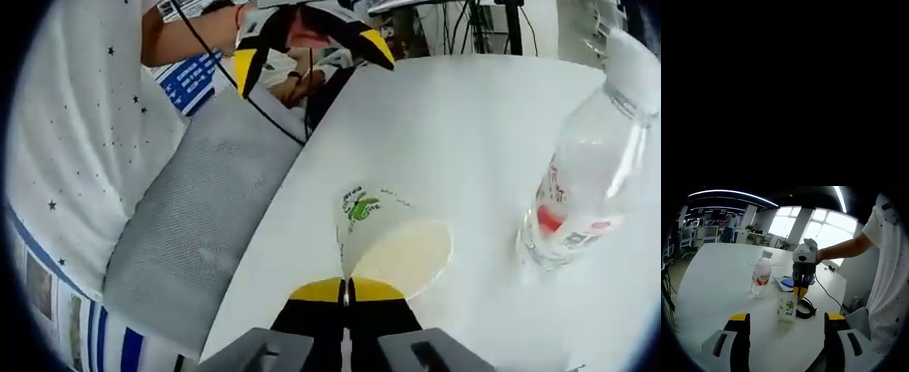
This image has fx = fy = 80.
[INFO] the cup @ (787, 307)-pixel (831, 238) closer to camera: cup @ (787, 307)
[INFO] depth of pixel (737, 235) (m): 2.27
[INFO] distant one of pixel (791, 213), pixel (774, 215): pixel (774, 215)
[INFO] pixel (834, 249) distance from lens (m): 0.27
